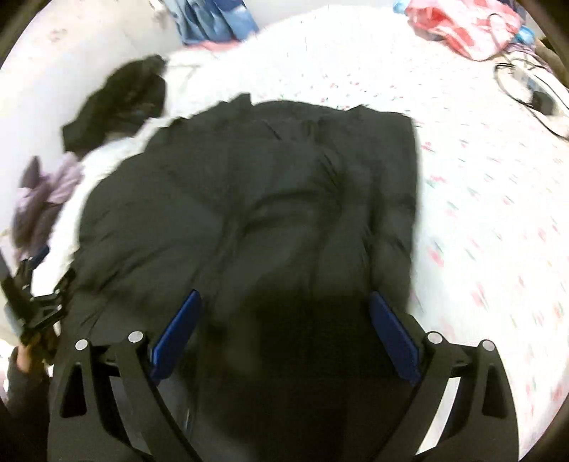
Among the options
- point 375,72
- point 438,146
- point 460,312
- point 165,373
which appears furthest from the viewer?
point 375,72

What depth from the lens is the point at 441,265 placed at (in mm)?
136

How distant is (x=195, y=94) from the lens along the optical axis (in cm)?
58.9

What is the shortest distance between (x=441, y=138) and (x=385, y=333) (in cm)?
22.8

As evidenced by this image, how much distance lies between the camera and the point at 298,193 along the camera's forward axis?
6.03 inches

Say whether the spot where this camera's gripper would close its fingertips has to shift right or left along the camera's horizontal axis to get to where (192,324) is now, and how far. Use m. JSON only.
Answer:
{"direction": "left", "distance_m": 0.048}

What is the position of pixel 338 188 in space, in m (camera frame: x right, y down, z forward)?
(0.042, -0.032, 0.156)

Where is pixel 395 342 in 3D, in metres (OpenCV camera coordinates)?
(0.050, 0.048, 0.077)

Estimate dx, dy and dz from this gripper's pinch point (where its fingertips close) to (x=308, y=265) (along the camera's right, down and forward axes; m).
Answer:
(0.015, -0.017, 0.001)

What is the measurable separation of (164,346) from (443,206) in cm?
22.0

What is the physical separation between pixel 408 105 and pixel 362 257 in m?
0.249

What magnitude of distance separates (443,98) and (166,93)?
803 millimetres

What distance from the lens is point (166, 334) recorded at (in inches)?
2.93

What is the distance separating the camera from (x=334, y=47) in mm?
418

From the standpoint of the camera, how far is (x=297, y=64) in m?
0.431

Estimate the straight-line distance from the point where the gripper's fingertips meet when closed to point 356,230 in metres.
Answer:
0.062

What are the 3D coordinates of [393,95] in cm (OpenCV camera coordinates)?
(16.4, -20.3, 24.7)

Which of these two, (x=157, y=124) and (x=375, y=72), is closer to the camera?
(x=375, y=72)

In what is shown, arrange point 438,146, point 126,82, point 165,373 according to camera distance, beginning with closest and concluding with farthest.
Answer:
point 165,373 < point 438,146 < point 126,82

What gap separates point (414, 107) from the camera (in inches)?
8.77

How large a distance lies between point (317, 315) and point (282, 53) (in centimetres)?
68.0

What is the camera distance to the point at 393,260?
4.93 inches

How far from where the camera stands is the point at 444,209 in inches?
6.05

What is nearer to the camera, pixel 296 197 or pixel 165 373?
pixel 165 373

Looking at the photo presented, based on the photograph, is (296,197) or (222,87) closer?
(296,197)

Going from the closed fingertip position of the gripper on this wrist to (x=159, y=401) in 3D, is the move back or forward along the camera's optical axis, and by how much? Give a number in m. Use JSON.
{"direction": "back", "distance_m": 0.086}

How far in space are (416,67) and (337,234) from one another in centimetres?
40.6
